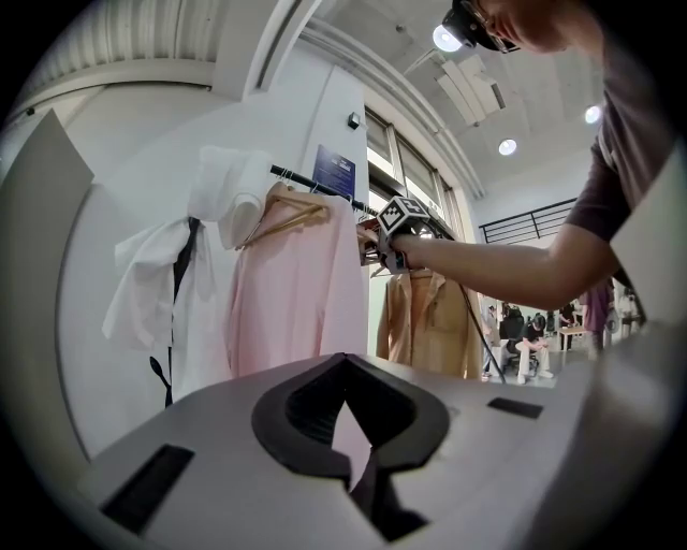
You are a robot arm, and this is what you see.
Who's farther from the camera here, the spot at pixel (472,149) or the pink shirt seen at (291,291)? spot at pixel (472,149)
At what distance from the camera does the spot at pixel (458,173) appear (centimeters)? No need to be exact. 351
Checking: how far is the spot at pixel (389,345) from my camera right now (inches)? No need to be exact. 34
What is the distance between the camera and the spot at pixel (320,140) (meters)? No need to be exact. 0.96
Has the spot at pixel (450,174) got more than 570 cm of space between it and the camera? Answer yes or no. No.
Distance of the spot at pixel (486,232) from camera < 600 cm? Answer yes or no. Yes.
